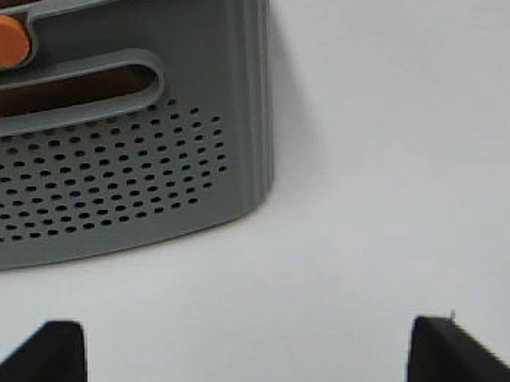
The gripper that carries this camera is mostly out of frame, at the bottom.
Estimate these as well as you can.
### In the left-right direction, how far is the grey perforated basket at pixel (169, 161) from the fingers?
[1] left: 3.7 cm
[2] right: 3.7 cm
[1]

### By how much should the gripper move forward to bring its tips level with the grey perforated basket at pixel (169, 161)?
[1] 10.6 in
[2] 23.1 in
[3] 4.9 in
[1]

